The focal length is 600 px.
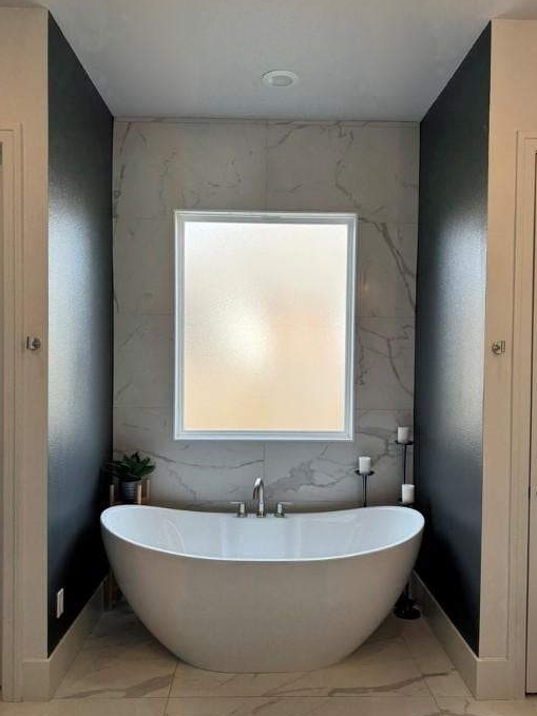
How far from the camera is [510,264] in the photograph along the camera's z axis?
2376mm

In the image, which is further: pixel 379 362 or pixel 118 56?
pixel 379 362

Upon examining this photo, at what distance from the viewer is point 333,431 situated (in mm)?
3481

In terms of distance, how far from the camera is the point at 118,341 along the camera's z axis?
340cm

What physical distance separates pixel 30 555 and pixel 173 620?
2.09 feet

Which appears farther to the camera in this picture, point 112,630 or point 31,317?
point 112,630

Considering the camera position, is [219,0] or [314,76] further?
[314,76]

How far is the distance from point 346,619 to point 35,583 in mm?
1260

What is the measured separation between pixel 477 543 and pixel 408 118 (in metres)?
2.29

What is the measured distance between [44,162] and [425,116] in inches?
80.7

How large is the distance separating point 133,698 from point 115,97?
281cm

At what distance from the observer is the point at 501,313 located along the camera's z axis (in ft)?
7.83

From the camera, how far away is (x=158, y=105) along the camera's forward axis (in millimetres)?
3194

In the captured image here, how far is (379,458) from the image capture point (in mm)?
3417

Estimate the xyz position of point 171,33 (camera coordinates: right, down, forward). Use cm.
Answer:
(-40, -133, 246)

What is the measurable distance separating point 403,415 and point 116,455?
166cm

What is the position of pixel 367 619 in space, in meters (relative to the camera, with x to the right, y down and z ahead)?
(0.42, 1.11, 2.52)

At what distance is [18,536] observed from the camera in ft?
7.66

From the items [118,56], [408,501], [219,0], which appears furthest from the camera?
[408,501]

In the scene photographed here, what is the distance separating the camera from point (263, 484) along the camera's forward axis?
334 cm

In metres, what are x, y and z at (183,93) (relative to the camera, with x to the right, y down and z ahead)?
(-0.43, -1.33, 3.03)

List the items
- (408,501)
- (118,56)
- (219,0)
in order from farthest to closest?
(408,501) > (118,56) > (219,0)

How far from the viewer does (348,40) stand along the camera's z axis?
2484 millimetres
